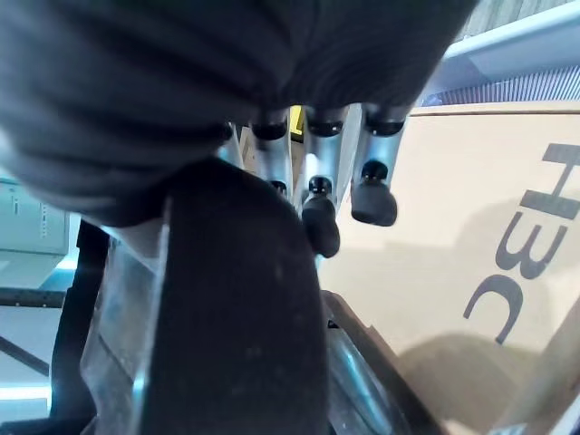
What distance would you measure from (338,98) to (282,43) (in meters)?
0.032

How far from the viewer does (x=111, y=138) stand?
1.92 inches

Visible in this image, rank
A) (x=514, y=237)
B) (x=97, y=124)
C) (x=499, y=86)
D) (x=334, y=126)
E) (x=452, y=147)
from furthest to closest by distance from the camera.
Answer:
(x=499, y=86) > (x=452, y=147) > (x=514, y=237) > (x=334, y=126) > (x=97, y=124)

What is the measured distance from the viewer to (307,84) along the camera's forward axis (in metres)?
0.075

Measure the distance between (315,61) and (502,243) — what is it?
280 mm

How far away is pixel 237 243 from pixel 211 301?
0.013 m

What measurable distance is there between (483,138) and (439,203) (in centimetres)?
7.3

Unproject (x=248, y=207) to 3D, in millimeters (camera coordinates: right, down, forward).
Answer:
(-6, -6, 66)

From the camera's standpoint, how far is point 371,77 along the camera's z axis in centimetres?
7.4

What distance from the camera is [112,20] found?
0.128 ft

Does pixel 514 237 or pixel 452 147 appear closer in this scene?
pixel 514 237

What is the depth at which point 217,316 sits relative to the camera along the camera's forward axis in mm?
55

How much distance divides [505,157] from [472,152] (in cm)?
3.1

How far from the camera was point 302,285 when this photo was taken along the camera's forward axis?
6.6 cm

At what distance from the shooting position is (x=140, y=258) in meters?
0.076

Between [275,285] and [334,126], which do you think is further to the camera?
[334,126]

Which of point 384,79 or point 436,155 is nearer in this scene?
point 384,79

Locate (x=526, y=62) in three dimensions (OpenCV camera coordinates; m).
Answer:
(0.305, -0.208, 0.345)

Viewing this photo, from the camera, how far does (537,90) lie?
359 millimetres

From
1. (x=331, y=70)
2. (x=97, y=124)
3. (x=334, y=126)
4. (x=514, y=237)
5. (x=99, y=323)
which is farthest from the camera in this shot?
(x=514, y=237)

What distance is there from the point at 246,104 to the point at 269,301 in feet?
0.137

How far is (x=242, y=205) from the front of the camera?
6.6cm

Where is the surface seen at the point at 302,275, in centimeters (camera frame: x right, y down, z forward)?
(0.6, 1.0, 6.7)
